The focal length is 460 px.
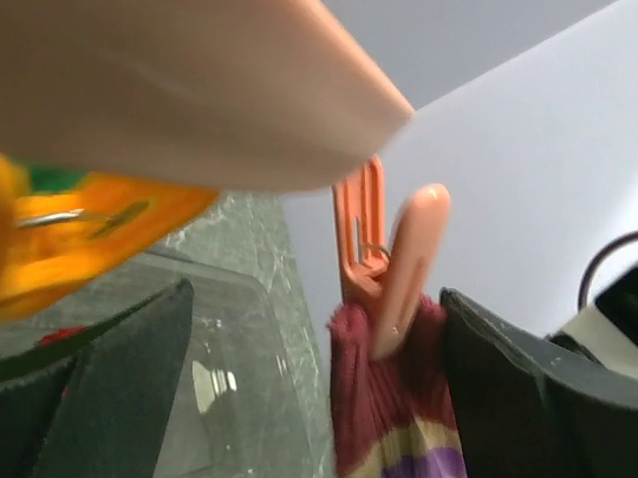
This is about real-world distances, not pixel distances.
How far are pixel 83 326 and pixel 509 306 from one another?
70.7 centimetres

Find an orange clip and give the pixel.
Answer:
[86, 228]

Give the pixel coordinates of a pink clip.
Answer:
(396, 263)

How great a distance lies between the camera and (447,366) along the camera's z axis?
13.5cm

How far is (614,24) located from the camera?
2.960 feet

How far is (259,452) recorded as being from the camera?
2.266ft

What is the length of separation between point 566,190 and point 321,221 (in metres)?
0.53

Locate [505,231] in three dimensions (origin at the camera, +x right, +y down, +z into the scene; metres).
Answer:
(0.367, -0.014, 0.898)

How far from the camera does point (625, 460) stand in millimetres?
54

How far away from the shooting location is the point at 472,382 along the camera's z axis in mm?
111

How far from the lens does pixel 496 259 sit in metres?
0.89

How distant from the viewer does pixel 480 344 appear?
105mm

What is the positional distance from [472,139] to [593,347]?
0.85 meters

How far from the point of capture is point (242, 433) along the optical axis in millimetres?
678

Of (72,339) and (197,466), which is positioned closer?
(72,339)

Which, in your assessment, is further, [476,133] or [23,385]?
[476,133]

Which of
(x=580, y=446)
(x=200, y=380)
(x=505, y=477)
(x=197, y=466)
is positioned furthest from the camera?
(x=200, y=380)

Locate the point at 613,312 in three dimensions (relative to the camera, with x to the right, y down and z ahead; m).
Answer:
(0.136, 0.034, 0.208)

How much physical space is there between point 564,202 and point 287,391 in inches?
24.56
